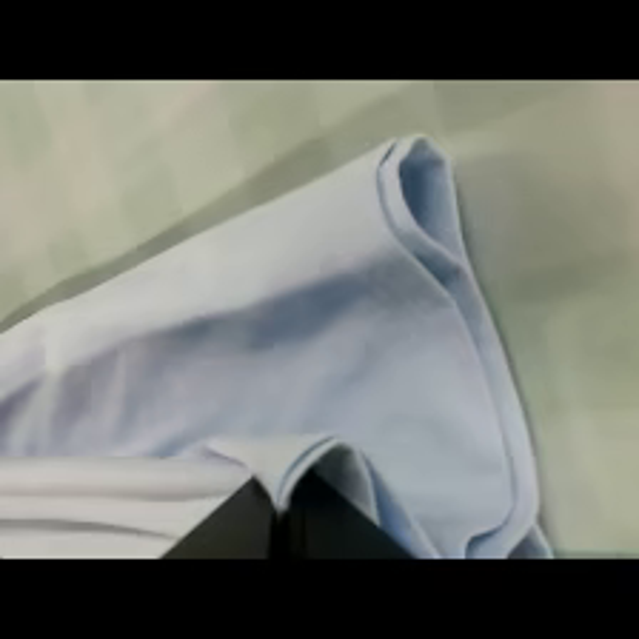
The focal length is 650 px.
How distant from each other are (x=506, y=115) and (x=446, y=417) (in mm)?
89

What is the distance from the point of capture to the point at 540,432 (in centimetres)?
19.1

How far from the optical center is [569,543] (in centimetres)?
19.5

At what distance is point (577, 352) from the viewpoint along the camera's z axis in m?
0.18

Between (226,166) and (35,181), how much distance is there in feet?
0.49

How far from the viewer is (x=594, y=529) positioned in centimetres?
18.8

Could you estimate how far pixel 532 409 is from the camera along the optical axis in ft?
0.63

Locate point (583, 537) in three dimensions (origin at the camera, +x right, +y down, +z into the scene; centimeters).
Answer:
(8.9, 5.3, 19.1)

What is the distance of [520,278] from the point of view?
18.3cm

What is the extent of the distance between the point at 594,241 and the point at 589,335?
0.082 feet

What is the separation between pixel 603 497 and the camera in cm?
18.4

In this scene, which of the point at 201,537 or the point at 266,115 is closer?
the point at 201,537

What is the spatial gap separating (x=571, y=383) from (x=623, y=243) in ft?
0.13

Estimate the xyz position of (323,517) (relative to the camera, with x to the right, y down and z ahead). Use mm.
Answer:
(11, 38, 151)

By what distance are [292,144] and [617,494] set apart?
14.9cm

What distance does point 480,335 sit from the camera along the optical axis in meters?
0.20

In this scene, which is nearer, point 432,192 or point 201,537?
point 201,537

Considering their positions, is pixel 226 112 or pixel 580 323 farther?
pixel 226 112

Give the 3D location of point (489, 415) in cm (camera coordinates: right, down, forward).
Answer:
(6.4, 1.8, 19.7)

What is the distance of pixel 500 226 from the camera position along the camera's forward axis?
0.600 ft

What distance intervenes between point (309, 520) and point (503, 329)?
0.08m
